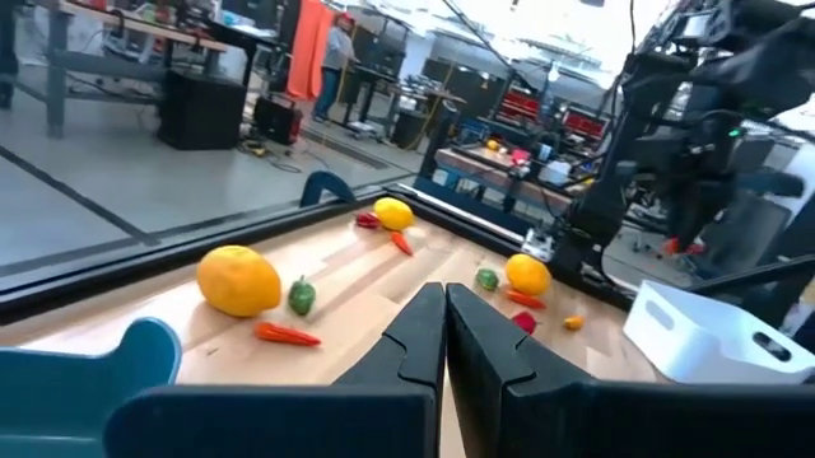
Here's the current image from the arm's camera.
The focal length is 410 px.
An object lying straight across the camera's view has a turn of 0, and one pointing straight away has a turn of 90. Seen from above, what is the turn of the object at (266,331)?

5 deg.

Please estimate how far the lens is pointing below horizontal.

20 deg.

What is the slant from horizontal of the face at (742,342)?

49 deg.

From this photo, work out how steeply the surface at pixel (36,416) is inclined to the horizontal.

83 deg.

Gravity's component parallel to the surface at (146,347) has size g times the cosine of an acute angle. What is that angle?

17 deg.

